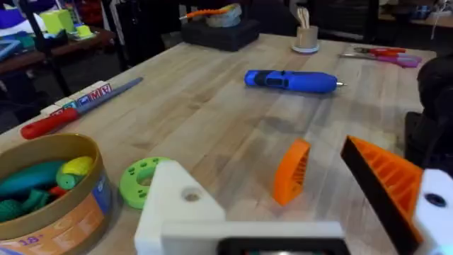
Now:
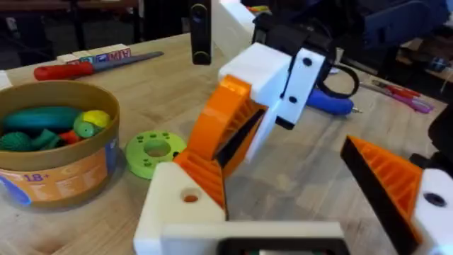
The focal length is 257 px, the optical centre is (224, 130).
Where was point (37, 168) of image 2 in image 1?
[30, 231]
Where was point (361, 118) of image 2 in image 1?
[349, 90]
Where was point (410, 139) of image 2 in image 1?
[403, 97]
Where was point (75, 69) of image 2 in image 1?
[60, 119]
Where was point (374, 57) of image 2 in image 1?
[355, 22]
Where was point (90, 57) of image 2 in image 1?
[73, 102]
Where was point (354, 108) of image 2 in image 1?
[338, 83]
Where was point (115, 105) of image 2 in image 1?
[94, 148]
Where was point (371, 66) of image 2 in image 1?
[355, 32]
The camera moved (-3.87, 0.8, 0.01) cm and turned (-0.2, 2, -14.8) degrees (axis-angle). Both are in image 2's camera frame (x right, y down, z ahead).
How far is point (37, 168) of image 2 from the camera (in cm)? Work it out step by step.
Match in image 1: (30, 231)
Lens distortion: small
With the camera's turn undone = (30, 231) rotated by (0.2, -2, 14.8) degrees = (-4, 177)
Disparity in x = -4 − 37 = -41 px
Pixels from centre = -4 − 224 = -228 px
Depth = (focal length × move right − pixels from centre × move ahead) ÷ disparity = (257 × (-3.87) − (-228) × 0.01) ÷ (-41) = (-994.59 − (-2.28)) ÷ (-41) = -992.31 ÷ (-41) = 24.2 cm
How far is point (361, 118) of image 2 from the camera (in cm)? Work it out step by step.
Match in image 1: (349, 90)
Lens distortion: small
With the camera's turn undone = (349, 90) rotated by (0.2, -2, 14.8) degrees = (344, 121)
Disparity in x = 344 − 361 = -17 px
Pixels from centre = 344 − 224 = 120 px
Depth = (focal length × move right − pixels from centre × move ahead) ÷ disparity = (257 × (-3.87) − 120 × 0.01) ÷ (-17) = (-994.59 − 1.2) ÷ (-17) = -995.79 ÷ (-17) = 58.6 cm
